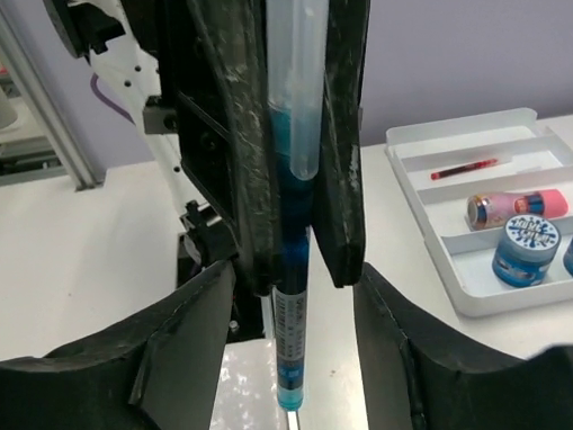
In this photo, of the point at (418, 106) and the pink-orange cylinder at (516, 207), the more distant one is the point at (418, 106).
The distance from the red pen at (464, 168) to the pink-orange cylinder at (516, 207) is 137 millimetres.
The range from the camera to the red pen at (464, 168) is 695 millimetres.
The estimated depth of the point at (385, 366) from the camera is 83 millimetres.
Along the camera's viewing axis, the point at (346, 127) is 100 millimetres out.
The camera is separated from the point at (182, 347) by 94 millimetres.
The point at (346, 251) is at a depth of 93 millimetres.
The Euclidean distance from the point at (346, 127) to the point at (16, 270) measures 701 millimetres.
